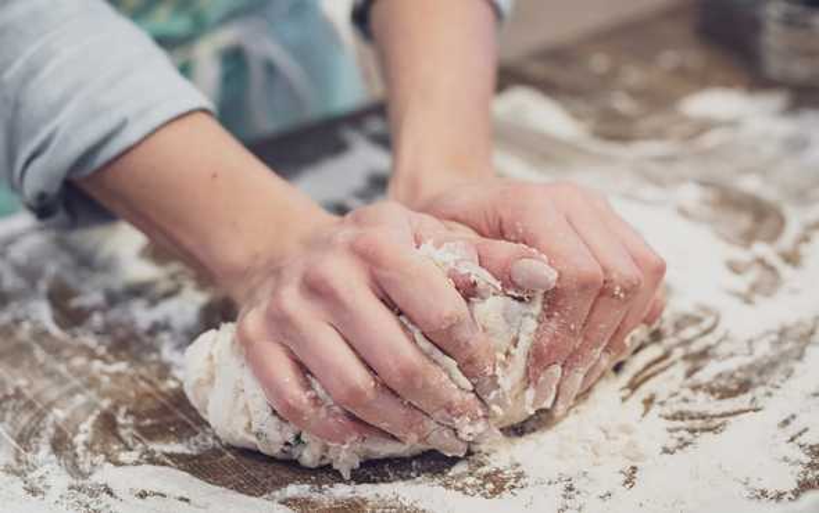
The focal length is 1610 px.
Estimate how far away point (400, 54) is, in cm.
87.4
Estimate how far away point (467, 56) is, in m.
0.859
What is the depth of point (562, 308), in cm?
68.2
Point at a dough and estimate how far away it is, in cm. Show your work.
Location: (285, 441)
Opposite edges: (201, 413), (532, 338)
Span in the image = sqrt((532 - 201)^2 + (413 - 338)^2) = 339 px
Actual span ≈ 14.5 cm
Distance from the camera = focal length * actual span / span in the image = 1610 * 14.5 / 339 = 68.9 cm
